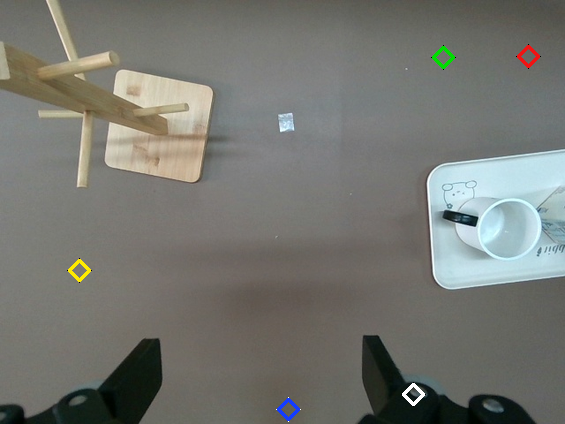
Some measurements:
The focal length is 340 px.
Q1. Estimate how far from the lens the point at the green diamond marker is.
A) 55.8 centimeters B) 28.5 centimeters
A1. A) 55.8 centimeters

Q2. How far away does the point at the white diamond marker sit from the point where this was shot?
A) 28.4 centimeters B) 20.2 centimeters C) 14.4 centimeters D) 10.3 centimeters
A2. D) 10.3 centimeters

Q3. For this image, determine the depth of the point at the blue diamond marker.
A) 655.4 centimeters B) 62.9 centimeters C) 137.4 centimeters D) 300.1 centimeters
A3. B) 62.9 centimeters

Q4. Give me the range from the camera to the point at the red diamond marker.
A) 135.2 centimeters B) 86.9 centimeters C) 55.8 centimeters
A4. C) 55.8 centimeters

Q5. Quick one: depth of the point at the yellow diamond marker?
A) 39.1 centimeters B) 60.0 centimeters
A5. B) 60.0 centimeters

